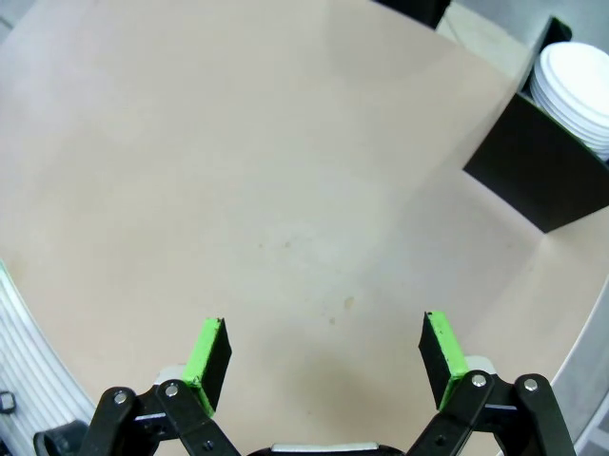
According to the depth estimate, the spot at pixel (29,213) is 39 cm from the camera.
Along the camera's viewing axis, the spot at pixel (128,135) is 38 cm out.
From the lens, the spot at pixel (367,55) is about 35 cm away.
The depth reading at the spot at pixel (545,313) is 27 cm.
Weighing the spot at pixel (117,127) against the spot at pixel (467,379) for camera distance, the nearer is the spot at pixel (467,379).
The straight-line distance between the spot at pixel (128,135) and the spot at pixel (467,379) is 43 cm.
